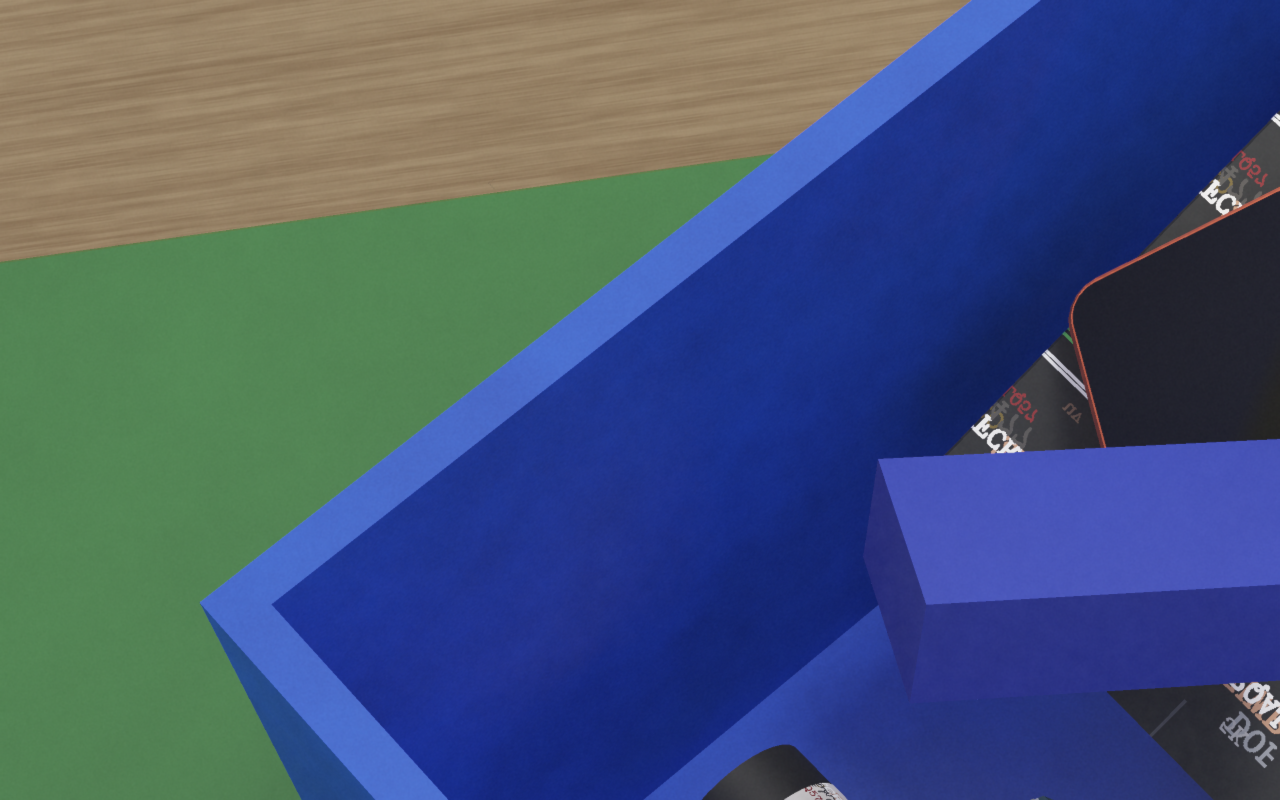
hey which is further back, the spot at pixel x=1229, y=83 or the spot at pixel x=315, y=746 the spot at pixel x=1229, y=83
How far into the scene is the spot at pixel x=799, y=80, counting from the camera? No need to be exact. 1579 millimetres
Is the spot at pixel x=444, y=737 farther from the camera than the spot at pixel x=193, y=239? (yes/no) no
